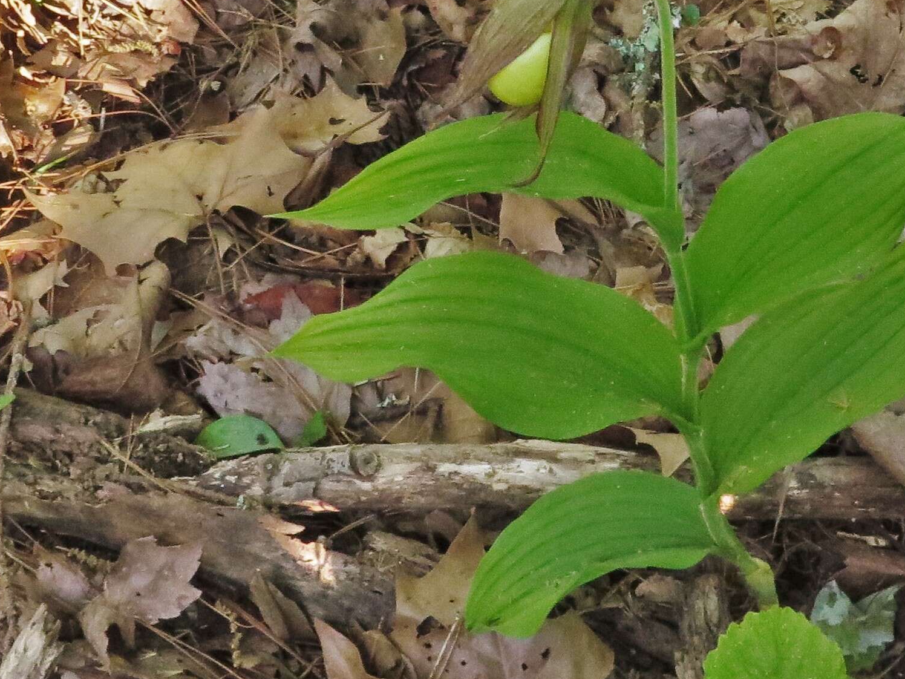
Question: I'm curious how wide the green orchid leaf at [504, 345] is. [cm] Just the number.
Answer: 6

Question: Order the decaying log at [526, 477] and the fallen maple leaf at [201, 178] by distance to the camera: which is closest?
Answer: decaying log

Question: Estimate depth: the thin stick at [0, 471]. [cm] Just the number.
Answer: 45

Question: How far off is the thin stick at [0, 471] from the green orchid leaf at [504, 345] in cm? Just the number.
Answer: 25

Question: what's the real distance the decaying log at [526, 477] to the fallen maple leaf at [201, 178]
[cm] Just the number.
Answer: 23

